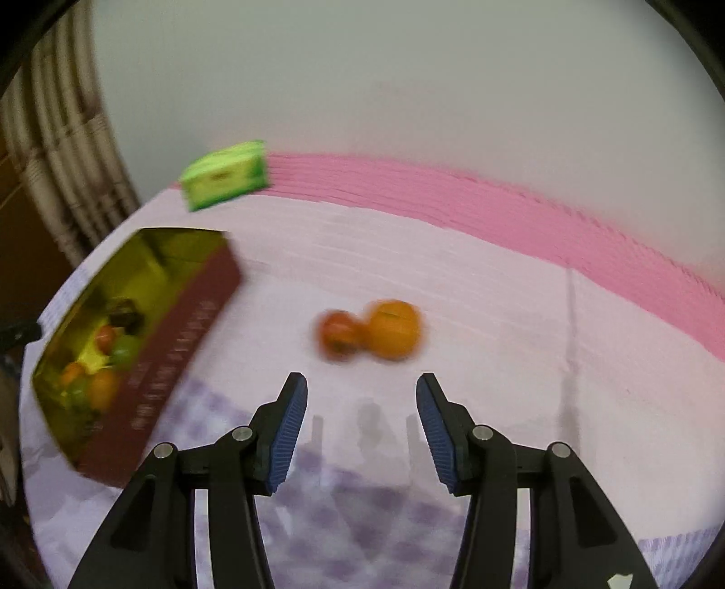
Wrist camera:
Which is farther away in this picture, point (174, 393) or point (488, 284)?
point (488, 284)
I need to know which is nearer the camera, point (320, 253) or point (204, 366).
point (204, 366)
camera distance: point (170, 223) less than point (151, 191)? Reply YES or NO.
YES
